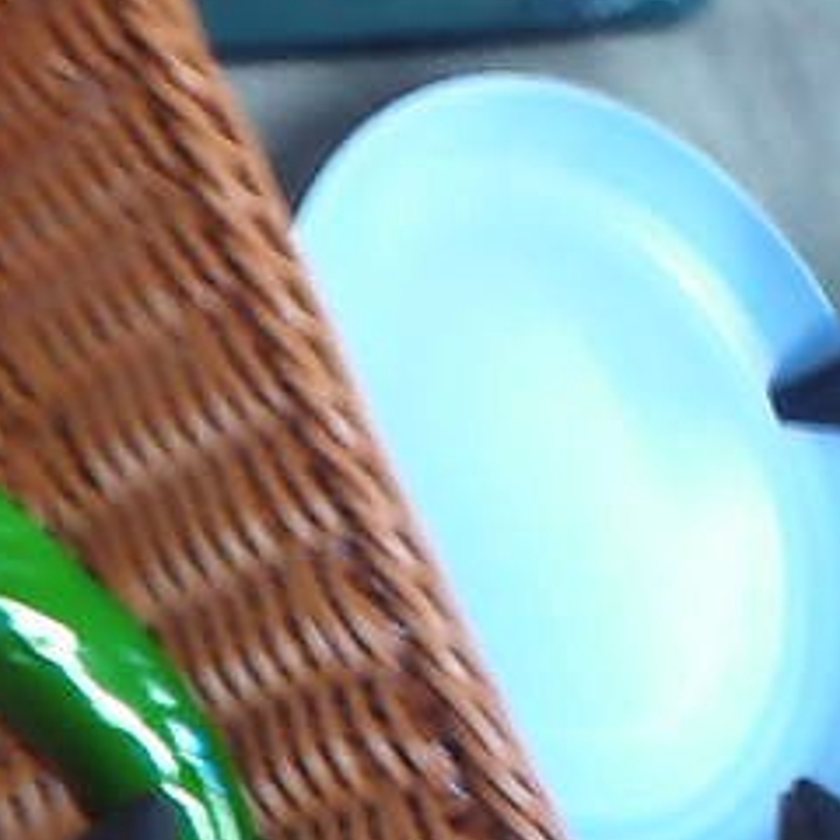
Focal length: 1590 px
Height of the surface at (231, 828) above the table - 3.1 cm
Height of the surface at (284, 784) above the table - 2.7 cm
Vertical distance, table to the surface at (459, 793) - 5.0 cm
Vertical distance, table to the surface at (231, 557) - 3.4 cm
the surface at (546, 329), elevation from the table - 0.0 cm
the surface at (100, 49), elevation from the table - 4.8 cm
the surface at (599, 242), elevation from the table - 0.0 cm
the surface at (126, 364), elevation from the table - 3.1 cm
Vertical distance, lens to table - 25.9 cm
